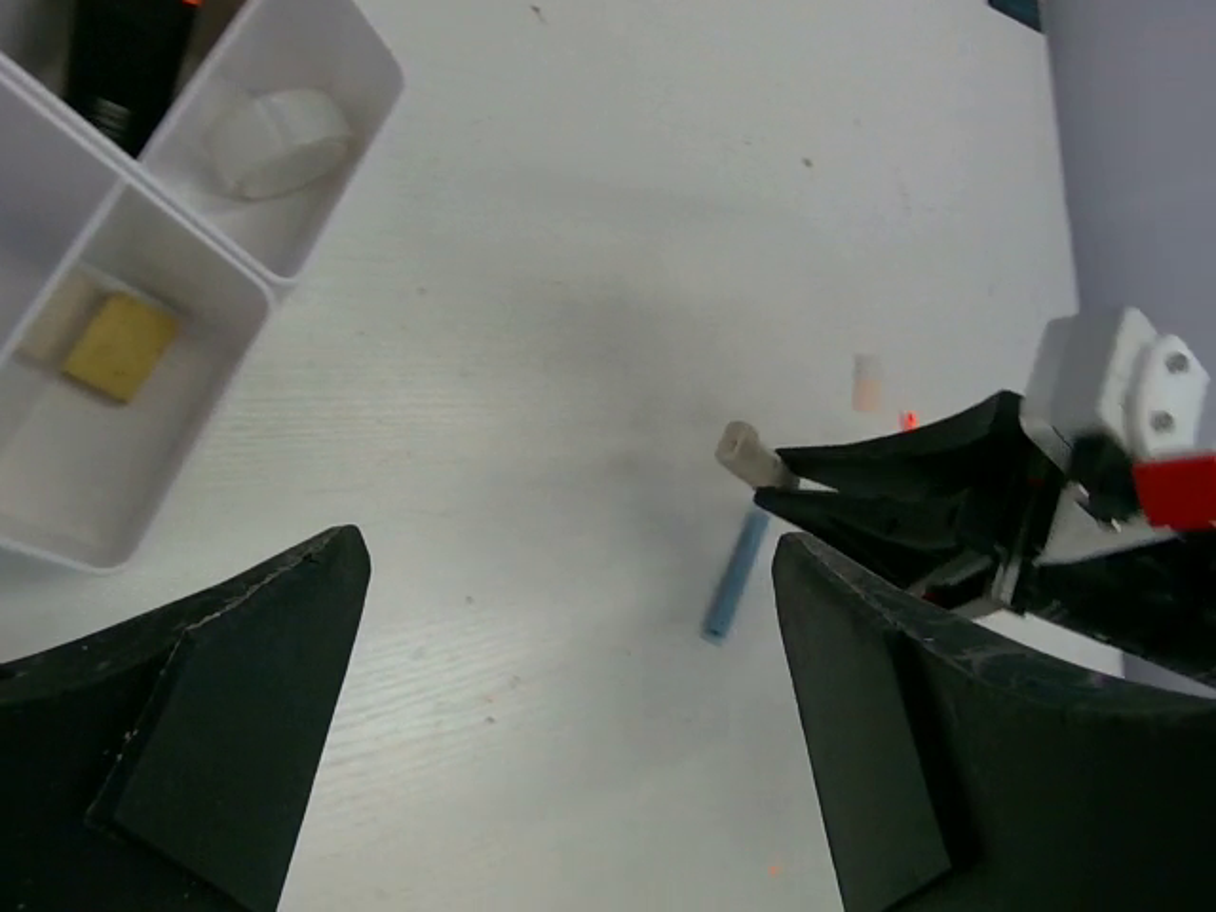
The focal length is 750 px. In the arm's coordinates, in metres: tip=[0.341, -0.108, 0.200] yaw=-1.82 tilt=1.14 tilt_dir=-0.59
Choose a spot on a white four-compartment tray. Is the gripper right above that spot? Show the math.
White four-compartment tray: pixel (90, 464)
Spot straight below the gripper: (318, 558)
Offset right in the image ≈ -0.080 m
Offset up in the image ≈ 0.030 m
Image right, in the arm's axes = (cos(yaw), sin(yaw)) = (cos(-1.82), sin(-1.82)) = (-0.247, -0.969)
Image up, in the arm's axes = (-sin(yaw), cos(yaw)) = (0.969, -0.247)
Move = offset right * image right + offset up * image up = -0.080 * (-0.247, -0.969) + 0.030 * (0.969, -0.247) = (0.049, 0.070) m
Target = tip + move = (0.341, -0.108) + (0.049, 0.070) = (0.390, -0.038) m
Distance to move = sqrt(0.049^2 + 0.070^2) = 0.085 m
Lined up (within 0.02 m)? 0.085 >= 0.02, so no
